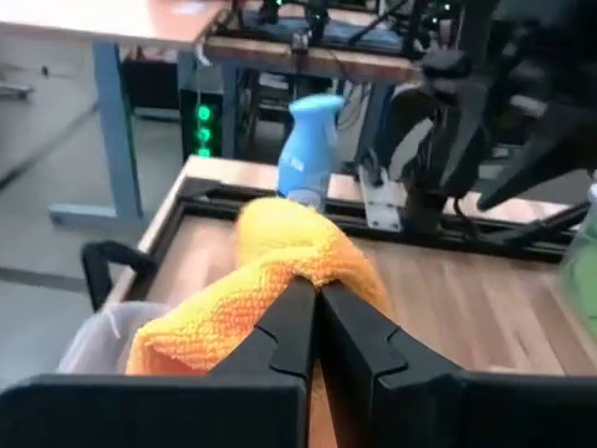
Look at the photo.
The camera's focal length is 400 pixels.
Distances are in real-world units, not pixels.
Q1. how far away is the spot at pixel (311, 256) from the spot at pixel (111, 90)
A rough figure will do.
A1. 5 feet.

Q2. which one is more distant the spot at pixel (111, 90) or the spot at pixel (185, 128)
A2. The spot at pixel (185, 128).

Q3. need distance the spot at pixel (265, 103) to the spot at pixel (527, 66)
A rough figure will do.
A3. 8 feet.

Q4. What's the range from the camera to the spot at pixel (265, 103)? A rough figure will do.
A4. 8 feet.

